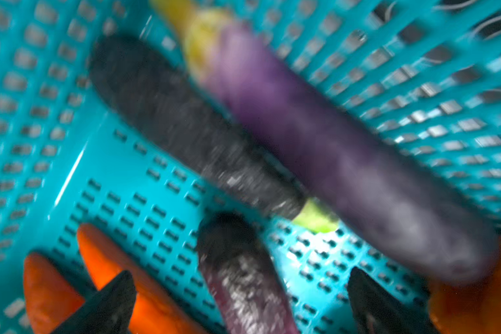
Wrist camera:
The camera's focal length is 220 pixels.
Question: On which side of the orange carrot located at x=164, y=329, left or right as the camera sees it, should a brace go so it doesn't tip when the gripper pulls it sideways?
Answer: Right.

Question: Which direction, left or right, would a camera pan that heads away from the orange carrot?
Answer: Right.

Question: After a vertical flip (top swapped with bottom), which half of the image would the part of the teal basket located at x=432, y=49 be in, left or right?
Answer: Right.

